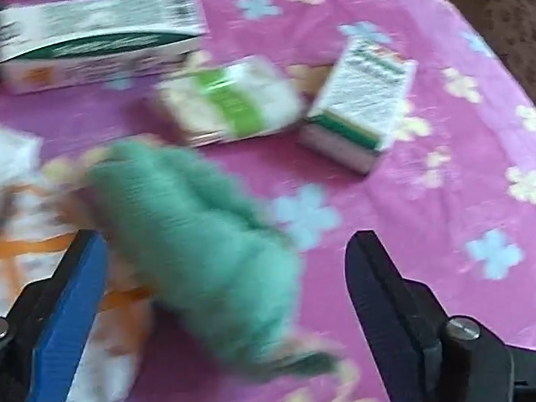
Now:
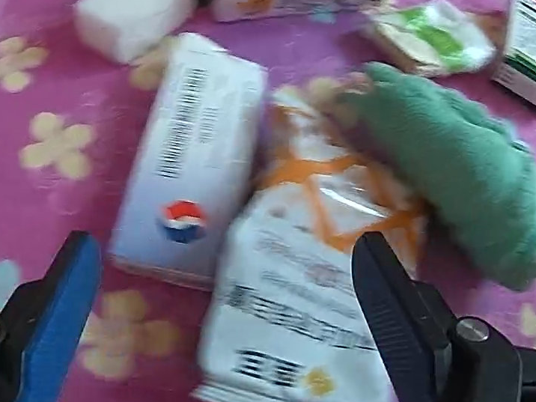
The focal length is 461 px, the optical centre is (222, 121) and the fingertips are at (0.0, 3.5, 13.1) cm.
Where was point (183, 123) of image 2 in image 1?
out of view
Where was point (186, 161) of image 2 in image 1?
out of view
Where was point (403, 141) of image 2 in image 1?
[120, 224]
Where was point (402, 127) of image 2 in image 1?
[119, 210]
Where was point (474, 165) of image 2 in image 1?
[179, 254]
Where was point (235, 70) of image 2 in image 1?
out of view
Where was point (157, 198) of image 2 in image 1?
out of view
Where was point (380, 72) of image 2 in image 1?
[124, 150]
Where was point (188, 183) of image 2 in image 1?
out of view
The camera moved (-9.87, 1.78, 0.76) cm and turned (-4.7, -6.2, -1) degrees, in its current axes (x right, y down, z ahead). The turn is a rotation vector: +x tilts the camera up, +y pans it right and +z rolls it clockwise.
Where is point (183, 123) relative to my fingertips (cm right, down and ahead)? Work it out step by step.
Same point in image 1: out of view, so can't triangulate
Estimated depth ≈ 20.1 cm
Right of the camera = (x − centre x) × depth ÷ focal length = (183 − 222) × 20.1 ÷ 461 = -1.7 cm
Down from the camera = (y − centre y) × depth ÷ focal length = (123 − 121) × 20.1 ÷ 461 = 0.1 cm
Offset = (right, down, depth) − fingertips = (-1.7, 0.1, 20.1) − (0.0, 3.5, 13.1) = (-1.7, -3.4, 7.0) cm
Between the fingers? no
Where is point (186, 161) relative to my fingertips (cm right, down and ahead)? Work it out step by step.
Same point in image 1: out of view, so can't triangulate
Estimated depth ≈ 19.0 cm
Right of the camera = (x − centre x) × depth ÷ focal length = (186 − 222) × 19.0 ÷ 461 = -1.5 cm
Down from the camera = (y − centre y) × depth ÷ focal length = (161 − 121) × 19.0 ÷ 461 = 1.6 cm
Offset = (right, down, depth) − fingertips = (-1.5, 1.6, 19.0) − (0.0, 3.5, 13.1) = (-1.5, -1.9, 5.9) cm
Between the fingers? no
